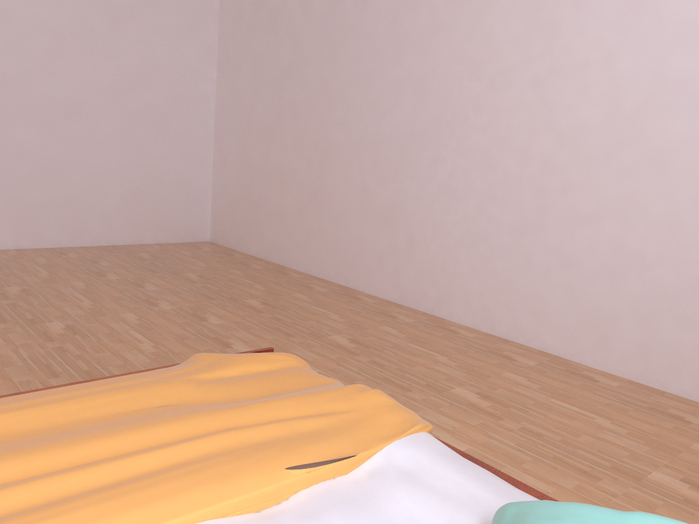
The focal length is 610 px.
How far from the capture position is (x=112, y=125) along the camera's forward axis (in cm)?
500

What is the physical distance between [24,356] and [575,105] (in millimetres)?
2767

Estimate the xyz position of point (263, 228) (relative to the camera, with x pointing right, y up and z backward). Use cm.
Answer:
(-73, 28, -510)

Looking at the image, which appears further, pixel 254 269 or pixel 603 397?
pixel 254 269

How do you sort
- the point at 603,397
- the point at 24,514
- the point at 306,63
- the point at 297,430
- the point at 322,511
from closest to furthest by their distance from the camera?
1. the point at 24,514
2. the point at 322,511
3. the point at 297,430
4. the point at 603,397
5. the point at 306,63

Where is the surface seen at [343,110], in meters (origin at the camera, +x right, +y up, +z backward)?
(-0.05, 1.07, -4.27)

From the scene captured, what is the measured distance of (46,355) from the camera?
101 inches

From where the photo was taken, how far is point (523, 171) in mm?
3223

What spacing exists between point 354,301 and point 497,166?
49.3 inches

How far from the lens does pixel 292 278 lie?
4459 millimetres

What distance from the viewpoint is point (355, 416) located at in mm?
1434

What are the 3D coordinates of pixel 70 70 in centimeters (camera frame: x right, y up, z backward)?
(-217, 149, -472)

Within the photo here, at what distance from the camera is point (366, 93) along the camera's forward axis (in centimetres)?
408

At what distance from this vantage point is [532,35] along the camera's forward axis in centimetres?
314

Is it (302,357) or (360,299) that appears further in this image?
(360,299)

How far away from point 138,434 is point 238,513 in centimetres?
30

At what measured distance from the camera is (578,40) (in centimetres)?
295

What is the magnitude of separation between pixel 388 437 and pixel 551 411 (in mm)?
1288

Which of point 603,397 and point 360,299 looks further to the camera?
point 360,299

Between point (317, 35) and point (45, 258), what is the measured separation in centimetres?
258

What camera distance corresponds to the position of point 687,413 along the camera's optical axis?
8.21 feet

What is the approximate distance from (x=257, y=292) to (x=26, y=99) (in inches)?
94.1

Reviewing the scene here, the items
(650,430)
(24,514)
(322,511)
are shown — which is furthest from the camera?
(650,430)
